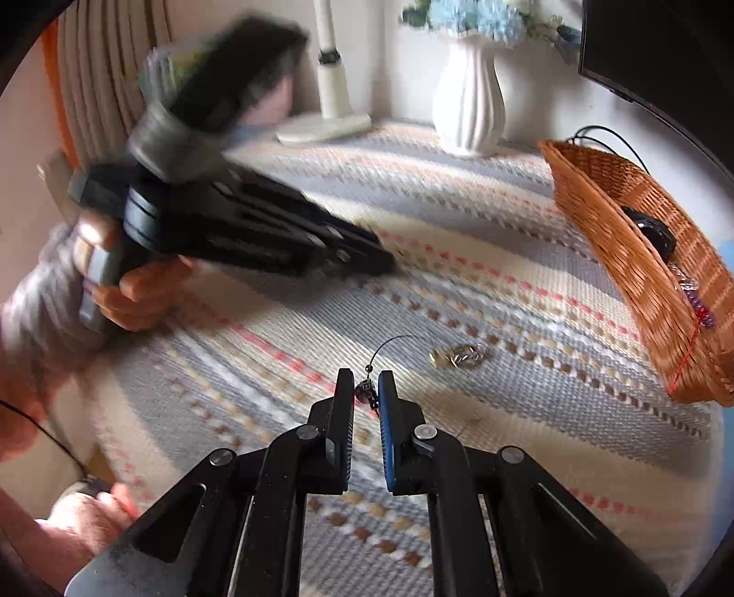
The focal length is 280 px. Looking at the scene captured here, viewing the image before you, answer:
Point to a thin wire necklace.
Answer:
[365,391]

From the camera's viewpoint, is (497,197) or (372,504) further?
(497,197)

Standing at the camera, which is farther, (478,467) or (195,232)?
(195,232)

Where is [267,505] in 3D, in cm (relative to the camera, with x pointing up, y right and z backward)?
(-4.2, -2.1, -4.5)

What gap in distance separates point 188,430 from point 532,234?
0.995ft

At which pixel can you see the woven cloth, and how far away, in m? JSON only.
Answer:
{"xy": [481, 294], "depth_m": 0.180}

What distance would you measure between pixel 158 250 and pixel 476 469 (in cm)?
13.6

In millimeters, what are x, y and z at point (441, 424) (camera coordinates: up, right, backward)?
(-60, 38, -131)

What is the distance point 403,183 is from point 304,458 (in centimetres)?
27.5

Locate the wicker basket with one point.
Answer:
[642,271]

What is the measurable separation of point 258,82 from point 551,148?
0.260 m

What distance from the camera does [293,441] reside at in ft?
0.225

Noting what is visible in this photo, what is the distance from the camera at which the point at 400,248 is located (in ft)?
0.695

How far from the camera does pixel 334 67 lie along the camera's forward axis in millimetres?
336

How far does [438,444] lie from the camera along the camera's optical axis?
6.8 cm

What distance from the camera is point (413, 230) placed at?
22.5 centimetres

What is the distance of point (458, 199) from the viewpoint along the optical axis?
253mm

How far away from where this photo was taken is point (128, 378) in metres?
0.153

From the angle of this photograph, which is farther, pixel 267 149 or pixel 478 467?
pixel 267 149

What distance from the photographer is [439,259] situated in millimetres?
202
